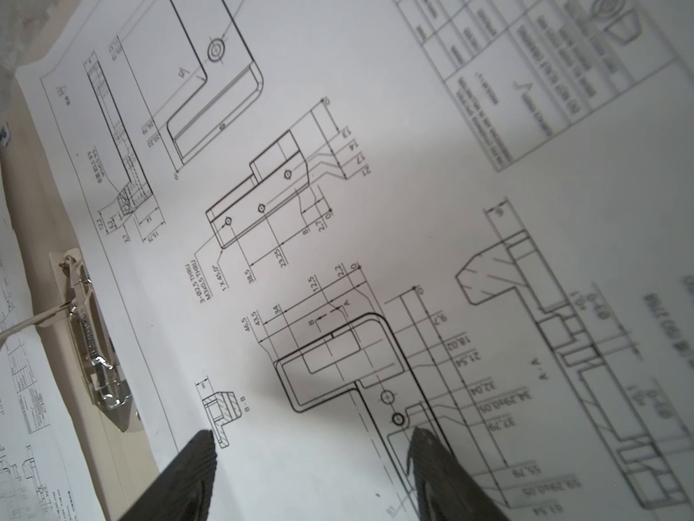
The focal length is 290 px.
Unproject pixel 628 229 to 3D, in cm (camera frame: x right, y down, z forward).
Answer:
(7.2, -0.7, 8.5)

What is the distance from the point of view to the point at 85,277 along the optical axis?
15.0 cm

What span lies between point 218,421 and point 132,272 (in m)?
0.08

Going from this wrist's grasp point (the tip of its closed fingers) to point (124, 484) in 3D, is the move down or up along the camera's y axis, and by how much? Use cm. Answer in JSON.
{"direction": "down", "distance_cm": 5.9}

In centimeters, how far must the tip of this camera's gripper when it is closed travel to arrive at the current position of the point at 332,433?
1.8

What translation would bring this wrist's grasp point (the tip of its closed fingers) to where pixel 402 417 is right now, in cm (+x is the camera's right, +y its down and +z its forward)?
(3.0, -0.5, 0.9)

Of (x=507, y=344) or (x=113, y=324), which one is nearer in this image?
(x=507, y=344)

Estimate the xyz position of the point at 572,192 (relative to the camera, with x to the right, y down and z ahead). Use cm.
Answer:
(6.1, -1.7, 8.8)

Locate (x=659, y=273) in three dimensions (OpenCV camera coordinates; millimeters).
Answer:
(78, 3, 83)

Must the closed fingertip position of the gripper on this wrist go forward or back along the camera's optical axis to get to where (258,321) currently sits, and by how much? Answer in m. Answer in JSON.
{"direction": "forward", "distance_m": 0.026}

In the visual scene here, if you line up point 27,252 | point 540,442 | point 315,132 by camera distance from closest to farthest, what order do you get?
point 540,442, point 315,132, point 27,252

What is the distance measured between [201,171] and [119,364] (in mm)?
107

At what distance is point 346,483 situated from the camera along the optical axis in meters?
0.10

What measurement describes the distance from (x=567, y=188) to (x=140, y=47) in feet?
0.61

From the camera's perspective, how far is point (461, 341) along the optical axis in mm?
95

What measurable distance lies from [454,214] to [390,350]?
0.05 m

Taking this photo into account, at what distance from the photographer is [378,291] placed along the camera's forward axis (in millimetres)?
103

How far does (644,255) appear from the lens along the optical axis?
84 millimetres

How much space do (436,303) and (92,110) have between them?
196 mm

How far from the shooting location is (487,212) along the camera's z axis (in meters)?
0.09

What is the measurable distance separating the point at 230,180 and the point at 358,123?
5.7cm

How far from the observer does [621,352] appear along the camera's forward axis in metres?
0.08

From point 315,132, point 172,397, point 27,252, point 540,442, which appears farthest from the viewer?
point 27,252

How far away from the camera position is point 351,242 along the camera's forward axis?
106mm

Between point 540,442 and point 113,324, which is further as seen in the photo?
point 113,324

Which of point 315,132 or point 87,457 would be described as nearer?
point 315,132

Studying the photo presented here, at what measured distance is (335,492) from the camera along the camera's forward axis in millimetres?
107
